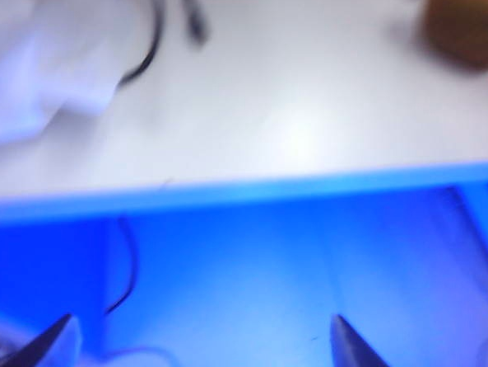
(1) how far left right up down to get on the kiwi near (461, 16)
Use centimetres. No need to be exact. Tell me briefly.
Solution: Just 15 centimetres right and 5 centimetres up.
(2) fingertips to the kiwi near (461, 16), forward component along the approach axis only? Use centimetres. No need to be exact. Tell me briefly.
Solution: 20 centimetres along the approach axis.
